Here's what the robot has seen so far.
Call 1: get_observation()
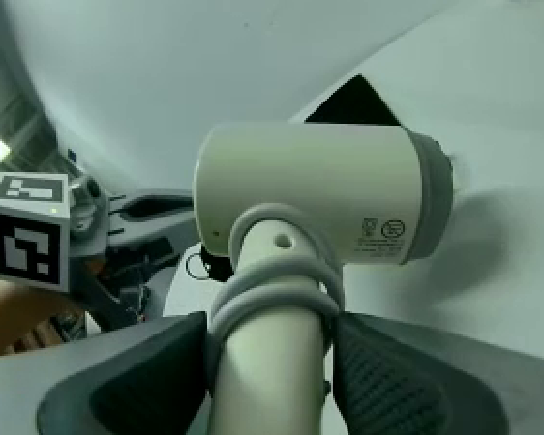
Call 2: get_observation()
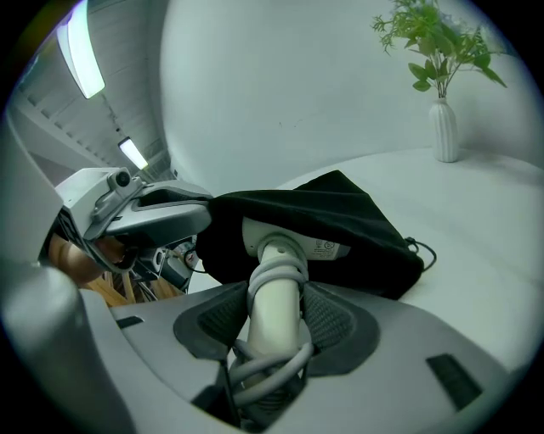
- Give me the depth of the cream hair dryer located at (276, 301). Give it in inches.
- 3.1 inches or so.
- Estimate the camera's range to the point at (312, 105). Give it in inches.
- Depth: 12.9 inches.
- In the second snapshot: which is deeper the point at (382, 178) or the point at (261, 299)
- Farther: the point at (382, 178)
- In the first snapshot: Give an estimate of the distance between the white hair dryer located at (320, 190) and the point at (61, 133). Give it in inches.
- About 130.1 inches, straight-line.
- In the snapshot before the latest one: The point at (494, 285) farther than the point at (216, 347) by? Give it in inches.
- The point at (494, 285) is farther by 1.6 inches.
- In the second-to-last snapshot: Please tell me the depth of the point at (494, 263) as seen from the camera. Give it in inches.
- The camera is 5.9 inches from the point at (494, 263).
